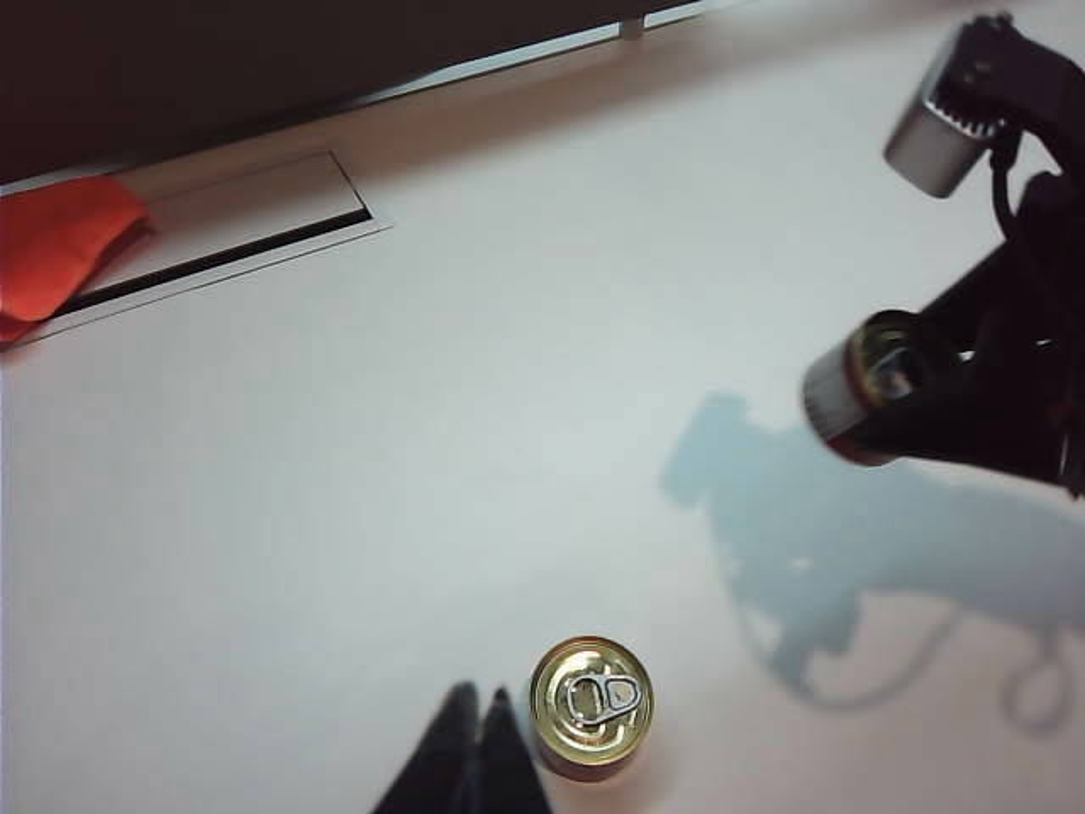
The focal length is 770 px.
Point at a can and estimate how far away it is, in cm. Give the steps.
Location: (592, 706)
Edges: (529, 708), (653, 708)
Span in the image = 653 - 529 = 124 px
Actual span ~ 4.9 cm
Distance = focal length * actual span / span in the image = 770 * 4.9 / 124 = 30.4 cm
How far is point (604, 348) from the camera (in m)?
0.51
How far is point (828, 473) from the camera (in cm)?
45.3
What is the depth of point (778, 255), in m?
0.57
